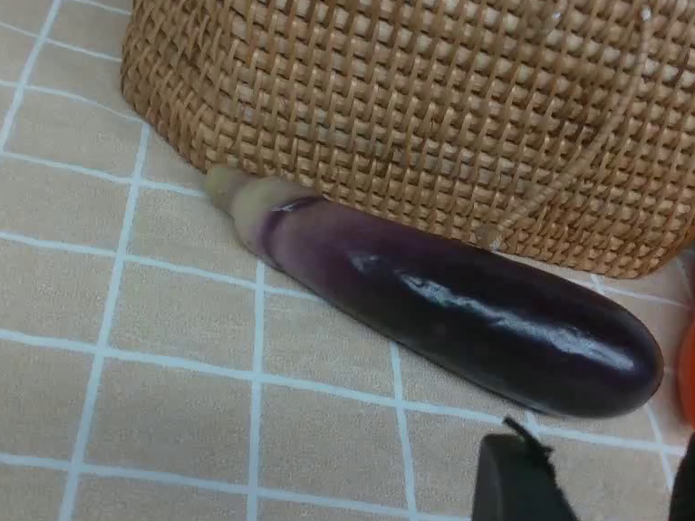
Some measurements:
pixel <633, 362> depth value ... 26.1 cm
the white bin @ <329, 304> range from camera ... Can't see any white bin
pixel of the basket ... <430, 86>
the eggplant @ <458, 313> depth estimate ... 25.6 cm
3D dist pixel <32, 247> to pixel <631, 485> ... 20.8 cm
